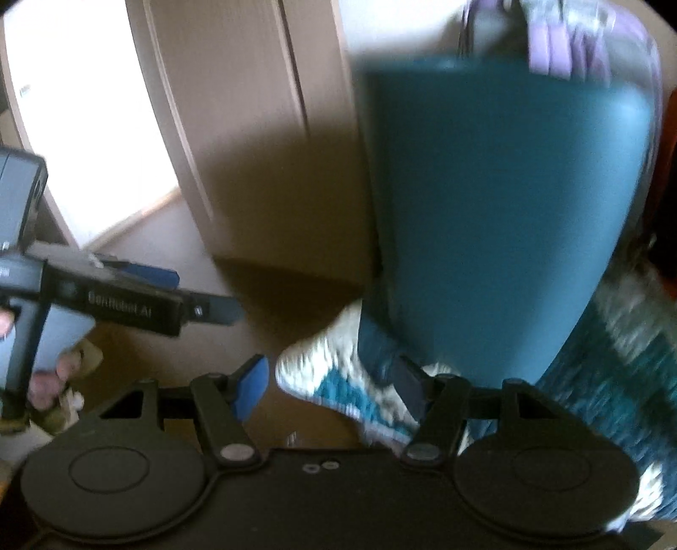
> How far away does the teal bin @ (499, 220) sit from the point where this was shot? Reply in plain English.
Approximately 16.5 centimetres.
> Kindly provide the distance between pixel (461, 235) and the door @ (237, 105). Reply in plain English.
About 80.3 centimetres, straight-line.
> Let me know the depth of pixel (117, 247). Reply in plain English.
Its depth is about 169.6 centimetres.
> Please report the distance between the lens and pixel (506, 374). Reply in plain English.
Around 24.9 centimetres.
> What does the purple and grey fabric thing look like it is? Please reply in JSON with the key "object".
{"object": "bag"}
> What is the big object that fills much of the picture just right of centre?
A teal bin
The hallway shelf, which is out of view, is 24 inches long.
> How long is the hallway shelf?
24 inches
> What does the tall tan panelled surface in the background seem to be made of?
Wood
